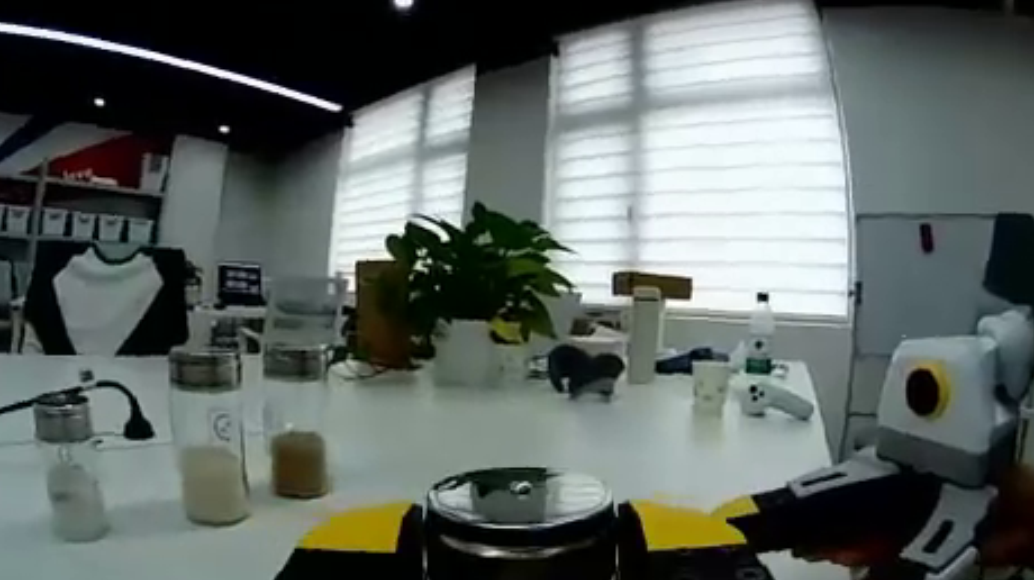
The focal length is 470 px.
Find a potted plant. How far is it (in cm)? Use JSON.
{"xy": [482, 273], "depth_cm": 89.2}
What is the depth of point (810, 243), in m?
1.899
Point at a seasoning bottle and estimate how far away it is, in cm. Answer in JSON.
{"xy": [203, 374], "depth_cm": 24.8}
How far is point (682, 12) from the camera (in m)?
2.287
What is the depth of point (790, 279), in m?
1.959
